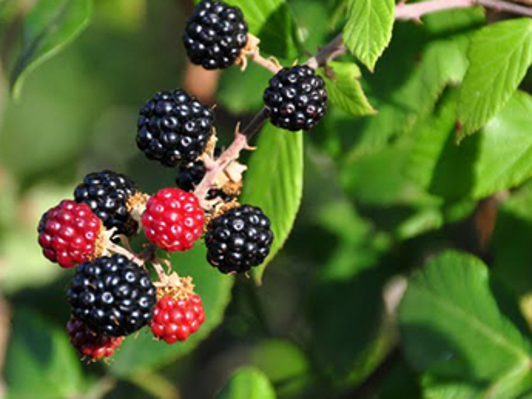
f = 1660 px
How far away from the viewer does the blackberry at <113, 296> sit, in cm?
33.7 centimetres
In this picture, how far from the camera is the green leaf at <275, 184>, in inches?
14.8 inches
